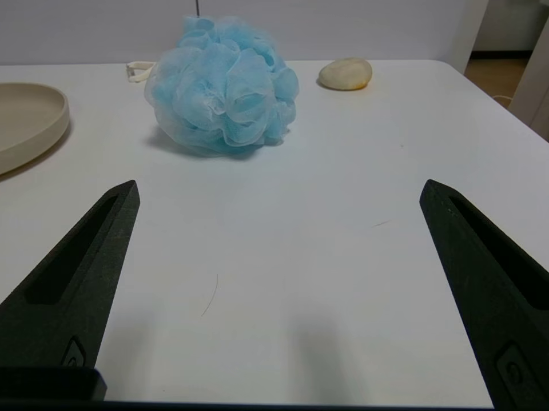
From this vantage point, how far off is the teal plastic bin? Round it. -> The camera can't see the teal plastic bin from here.
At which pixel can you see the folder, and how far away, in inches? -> The camera can't see the folder from here.
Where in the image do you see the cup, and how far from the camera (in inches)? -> I can't spot any cup.
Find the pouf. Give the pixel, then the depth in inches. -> x=224, y=85, 12in
